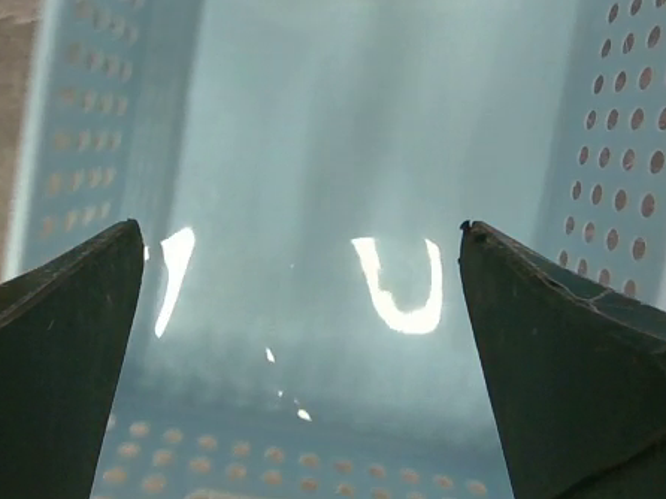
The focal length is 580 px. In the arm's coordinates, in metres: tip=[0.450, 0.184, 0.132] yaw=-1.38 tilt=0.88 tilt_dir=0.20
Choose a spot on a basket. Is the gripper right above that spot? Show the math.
Basket: at (665, 72)
Going straight down, the gripper lands at: (302, 197)
Offset right in the picture ≈ 0.125 m
Offset up in the picture ≈ 0.047 m
Picture right, in the arm's axes = (cos(yaw), sin(yaw)) = (cos(-1.38), sin(-1.38)) = (0.190, -0.982)
Picture up, in the arm's axes = (-sin(yaw), cos(yaw)) = (0.982, 0.190)
Move = offset right × picture right + offset up × picture up = 0.125 × (0.190, -0.982) + 0.047 × (0.982, 0.190) = (0.070, -0.114) m
New position = tip + move = (0.450, 0.184) + (0.070, -0.114) = (0.520, 0.070) m
Distance to move = √(0.070² + (-0.114)²) = 0.134 m
Lined up (within 0.02 m)? 0.134 ≥ 0.02, so no
